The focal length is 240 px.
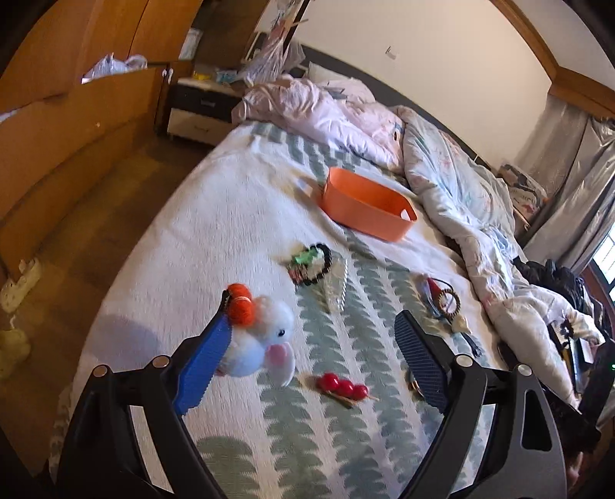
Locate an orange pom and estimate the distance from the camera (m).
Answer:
(241, 308), 0.113 m

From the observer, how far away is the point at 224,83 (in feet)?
3.726

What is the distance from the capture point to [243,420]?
0.154m

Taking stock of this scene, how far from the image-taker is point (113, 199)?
752 millimetres

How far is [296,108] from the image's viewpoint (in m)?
0.750

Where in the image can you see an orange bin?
(368, 205)

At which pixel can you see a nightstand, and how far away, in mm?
(203, 107), 1107 mm

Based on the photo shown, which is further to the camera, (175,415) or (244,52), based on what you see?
(244,52)

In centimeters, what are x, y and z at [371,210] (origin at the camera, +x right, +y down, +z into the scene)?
(11.6, -7.4, 42.4)

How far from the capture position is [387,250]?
1.487ft

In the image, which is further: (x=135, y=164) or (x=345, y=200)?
(x=135, y=164)

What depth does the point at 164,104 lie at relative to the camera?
1.064 meters

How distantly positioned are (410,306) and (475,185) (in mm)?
1252

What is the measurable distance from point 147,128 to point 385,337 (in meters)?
1.575

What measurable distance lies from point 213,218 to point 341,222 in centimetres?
24.2

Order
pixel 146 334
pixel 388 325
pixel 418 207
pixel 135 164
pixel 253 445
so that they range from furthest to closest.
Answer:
pixel 135 164 > pixel 418 207 > pixel 388 325 > pixel 146 334 > pixel 253 445

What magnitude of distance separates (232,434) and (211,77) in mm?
1730

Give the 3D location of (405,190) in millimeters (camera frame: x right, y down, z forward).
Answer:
(354, -218, 800)

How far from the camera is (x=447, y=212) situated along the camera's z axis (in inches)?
28.04

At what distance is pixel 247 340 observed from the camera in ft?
0.379
